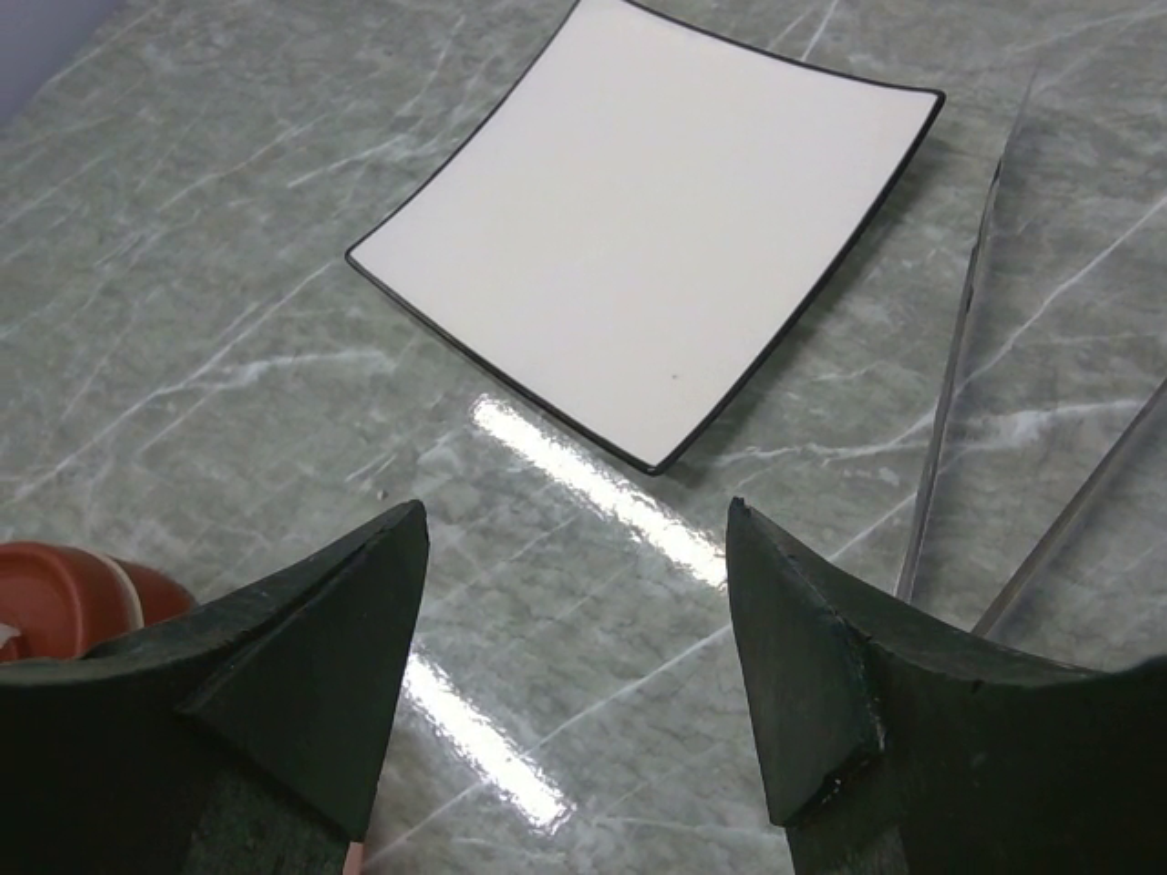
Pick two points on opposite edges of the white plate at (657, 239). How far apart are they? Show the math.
Physical size ~ 21.3 cm
Edges: (499, 378), (759, 49)
Apparent size = sqrt((759 - 499)**2 + (378 - 49)**2) = 419 px
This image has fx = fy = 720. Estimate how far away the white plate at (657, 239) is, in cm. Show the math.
Depth = focal length * physical size / apparent size = 720 * 21.3 / 419 = 36.6 cm
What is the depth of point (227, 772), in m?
0.07
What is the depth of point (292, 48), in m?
0.50
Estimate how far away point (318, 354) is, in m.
0.39
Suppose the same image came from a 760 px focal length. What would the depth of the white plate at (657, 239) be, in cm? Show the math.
Depth = focal length * physical size / apparent size = 760 * 21.3 / 419 = 38.6 cm
